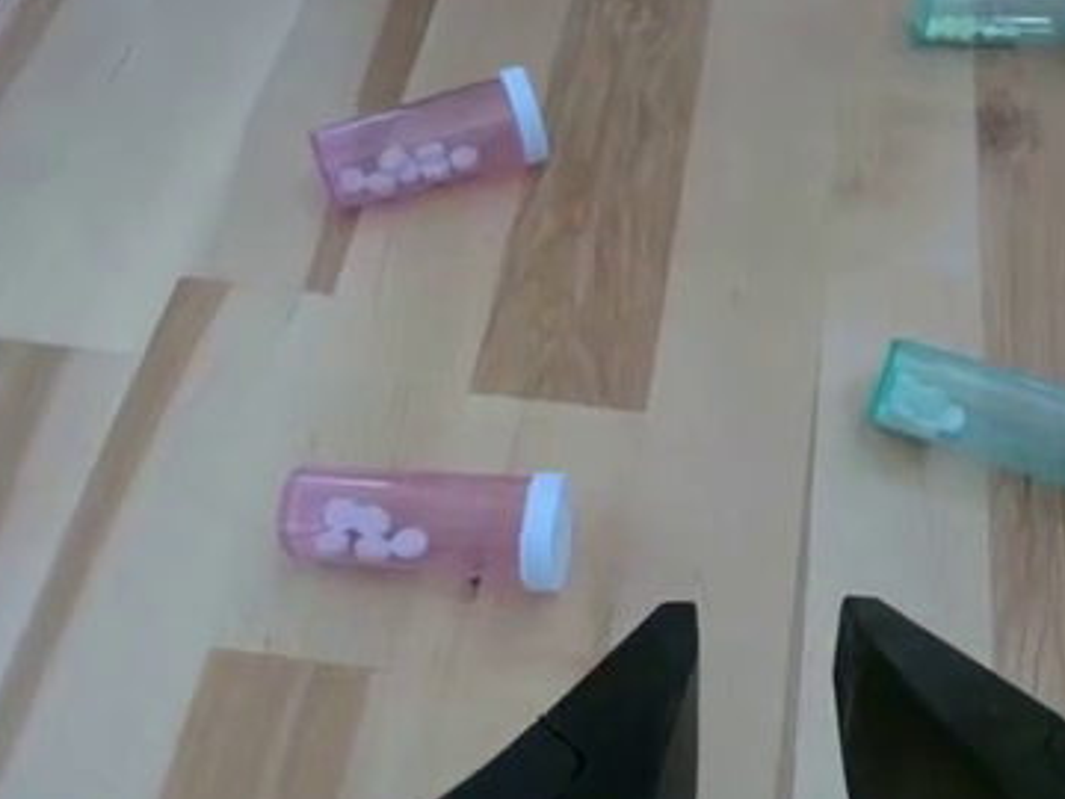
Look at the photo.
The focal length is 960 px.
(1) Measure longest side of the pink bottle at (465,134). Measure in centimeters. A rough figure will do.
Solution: 6 centimeters.
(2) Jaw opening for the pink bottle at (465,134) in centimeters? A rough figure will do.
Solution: 2 centimeters, roughly.
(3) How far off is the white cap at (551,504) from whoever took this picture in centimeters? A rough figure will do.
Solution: 21 centimeters.
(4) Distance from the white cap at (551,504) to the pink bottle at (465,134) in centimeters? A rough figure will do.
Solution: I'd say 12 centimeters.
